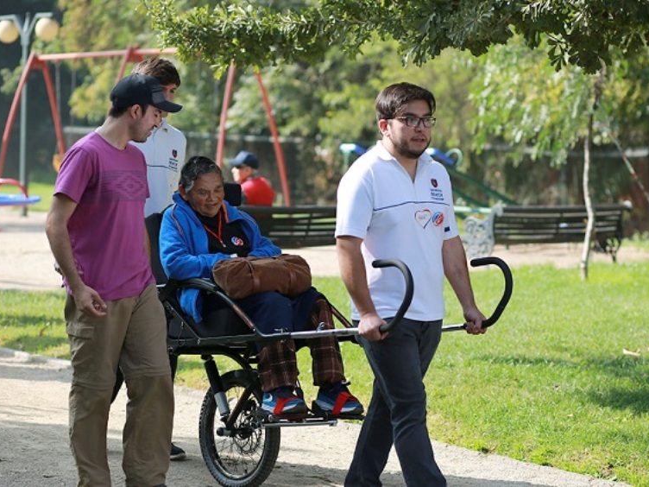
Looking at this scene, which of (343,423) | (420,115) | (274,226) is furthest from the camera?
(274,226)

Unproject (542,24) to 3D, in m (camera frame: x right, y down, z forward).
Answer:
(1.18, -1.19, 14.30)

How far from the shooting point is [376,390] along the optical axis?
1116 cm

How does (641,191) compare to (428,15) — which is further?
(641,191)

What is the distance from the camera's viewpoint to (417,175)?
1098 centimetres

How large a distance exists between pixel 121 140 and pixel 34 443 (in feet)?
13.2

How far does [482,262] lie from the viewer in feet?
36.2

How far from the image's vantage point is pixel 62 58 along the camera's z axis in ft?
172

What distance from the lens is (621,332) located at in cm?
2253

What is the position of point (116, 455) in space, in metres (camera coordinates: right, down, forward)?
(-1.11, 1.13, 14.08)

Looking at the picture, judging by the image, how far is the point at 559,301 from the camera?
2681 centimetres

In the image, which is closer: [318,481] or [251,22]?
[318,481]

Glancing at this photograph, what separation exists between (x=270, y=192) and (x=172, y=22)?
52.9 ft

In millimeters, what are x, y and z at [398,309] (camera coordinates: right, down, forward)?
(293, 262, 10453)

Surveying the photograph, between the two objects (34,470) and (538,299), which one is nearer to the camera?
(34,470)

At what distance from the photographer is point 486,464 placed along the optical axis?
13.9 metres

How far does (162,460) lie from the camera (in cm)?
1132

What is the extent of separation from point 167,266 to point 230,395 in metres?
0.85

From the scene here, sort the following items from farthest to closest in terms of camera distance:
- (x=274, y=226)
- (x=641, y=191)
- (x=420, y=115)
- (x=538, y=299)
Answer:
(x=641, y=191)
(x=274, y=226)
(x=538, y=299)
(x=420, y=115)

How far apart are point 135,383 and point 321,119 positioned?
54612mm

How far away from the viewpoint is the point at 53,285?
1221 inches

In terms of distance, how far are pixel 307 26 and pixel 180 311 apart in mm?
4765

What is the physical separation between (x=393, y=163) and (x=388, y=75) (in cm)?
4730
